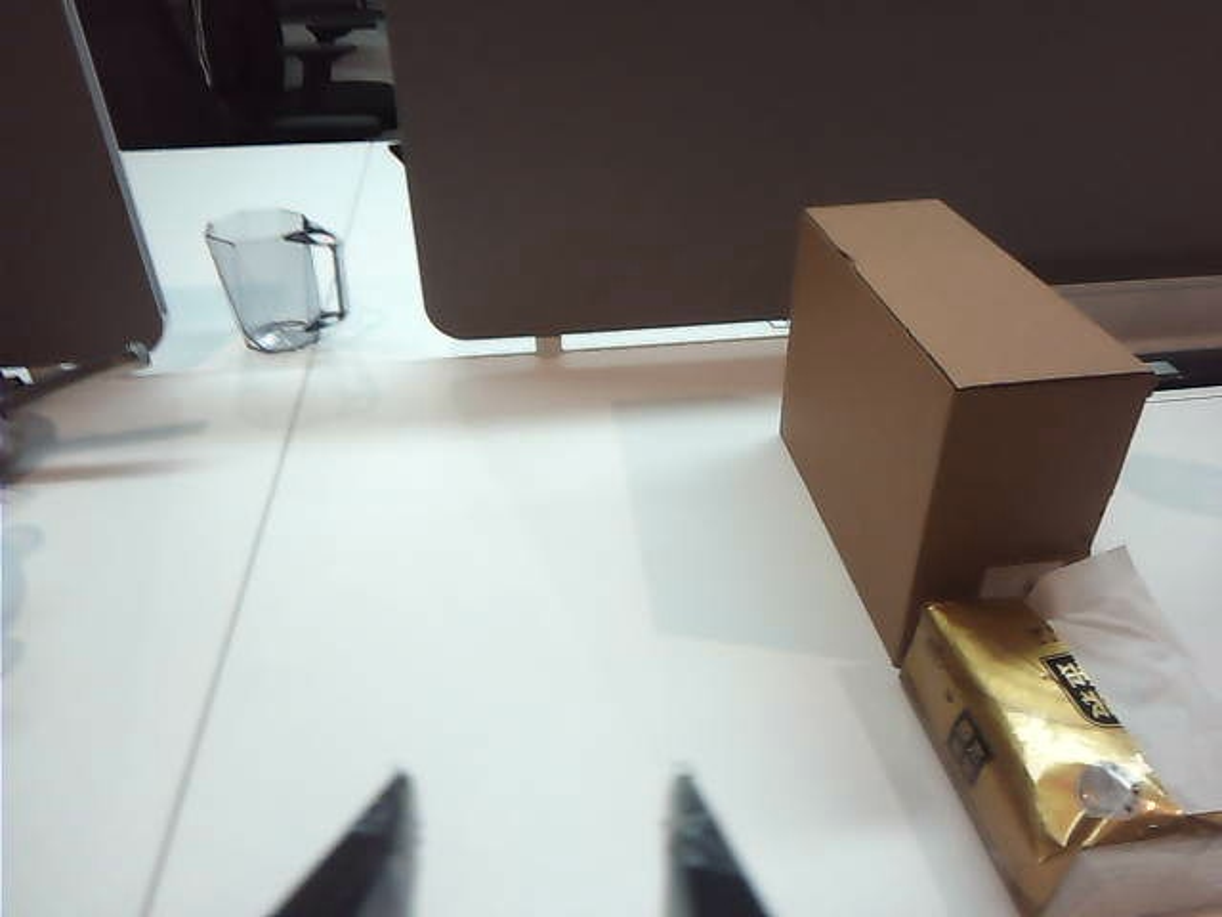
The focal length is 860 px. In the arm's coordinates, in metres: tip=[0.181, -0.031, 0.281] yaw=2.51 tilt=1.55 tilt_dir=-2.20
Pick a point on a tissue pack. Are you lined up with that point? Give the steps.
Tissue pack: at (1079, 822)
Where the gripper would land if lowered vertically: below the image
Offset right in the image ≈ 0.172 m
Offset up in the image ≈ 0.152 m
Image right, in the arm's axes = (cos(yaw), sin(yaw)) = (cos(2.51), sin(2.51)) = (-0.807, 0.590)
Image up, in the arm's axes = (-sin(yaw), cos(yaw)) = (-0.590, -0.807)
Move = offset right × image right + offset up × image up = 0.172 × (-0.807, 0.590) + 0.152 × (-0.590, -0.807) = (-0.228, -0.021) m
New position = tip + move = (0.181, -0.031) + (-0.228, -0.021) = (-0.047, -0.052) m
Distance to move = √((-0.228)² + (-0.021)²) = 0.229 m
Lined up (within 0.02 m)? 0.229 ≥ 0.02, so no
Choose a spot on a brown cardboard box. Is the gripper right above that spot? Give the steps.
Brown cardboard box: at (961, 411)
Where the gripper would land if lowered vertically: below the image
Offset right in the image ≈ 0.149 m
Offset up in the image ≈ 0.271 m
Image right, in the arm's axes = (cos(yaw), sin(yaw)) = (cos(2.51), sin(2.51)) = (-0.807, 0.590)
Image up, in the arm's axes = (-sin(yaw), cos(yaw)) = (-0.590, -0.807)
Move = offset right × image right + offset up × image up = 0.149 × (-0.807, 0.590) + 0.271 × (-0.590, -0.807) = (-0.280, -0.131) m
New position = tip + move = (0.181, -0.031) + (-0.280, -0.131) = (-0.099, -0.162) m
Distance to move = √((-0.280)² + (-0.131)²) = 0.309 m
Lined up (within 0.02 m)? 0.309 ≥ 0.02, so no
